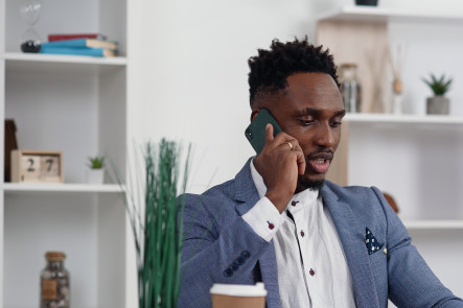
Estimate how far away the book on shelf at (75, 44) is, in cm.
356.2
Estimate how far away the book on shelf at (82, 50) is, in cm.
356.2
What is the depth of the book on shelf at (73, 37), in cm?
360.0
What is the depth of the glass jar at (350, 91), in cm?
388.7
